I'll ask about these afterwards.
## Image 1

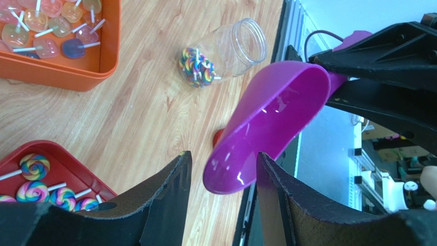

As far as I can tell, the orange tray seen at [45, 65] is 24 centimeters from the camera.
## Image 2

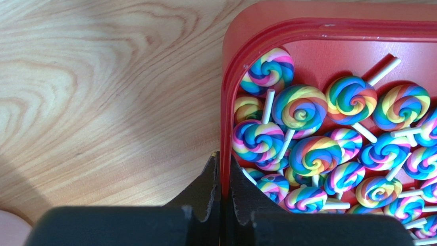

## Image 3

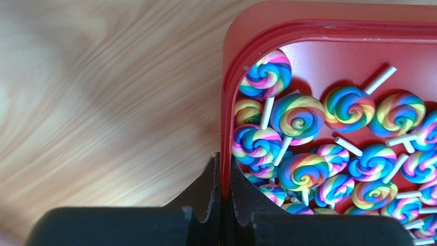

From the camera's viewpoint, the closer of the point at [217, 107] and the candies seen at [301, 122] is the candies seen at [301, 122].
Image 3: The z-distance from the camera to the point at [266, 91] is 13 centimeters.
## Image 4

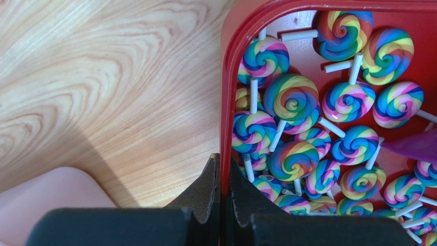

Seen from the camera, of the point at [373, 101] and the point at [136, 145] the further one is the point at [136, 145].
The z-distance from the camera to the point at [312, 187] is 16 centimeters.
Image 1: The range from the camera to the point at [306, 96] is 19 centimeters.
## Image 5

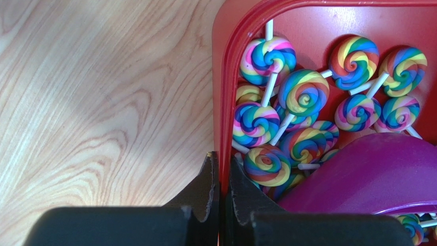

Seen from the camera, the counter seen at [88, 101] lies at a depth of 14 centimeters.
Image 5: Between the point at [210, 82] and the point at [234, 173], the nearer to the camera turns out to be the point at [234, 173].
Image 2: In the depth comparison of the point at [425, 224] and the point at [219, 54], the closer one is the point at [219, 54].
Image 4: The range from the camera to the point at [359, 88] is 14 centimeters.
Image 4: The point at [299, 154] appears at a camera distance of 15 centimeters.
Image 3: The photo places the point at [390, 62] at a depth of 13 centimeters.
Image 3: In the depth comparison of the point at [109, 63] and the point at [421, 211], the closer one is the point at [109, 63].
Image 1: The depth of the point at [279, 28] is 72 centimeters.
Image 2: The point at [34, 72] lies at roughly 13 centimeters from the camera.
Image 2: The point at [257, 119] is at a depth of 14 centimeters.
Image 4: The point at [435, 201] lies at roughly 17 centimeters from the camera.
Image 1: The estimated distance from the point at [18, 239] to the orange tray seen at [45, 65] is 25 centimeters.
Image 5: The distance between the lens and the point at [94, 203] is 17 centimeters.
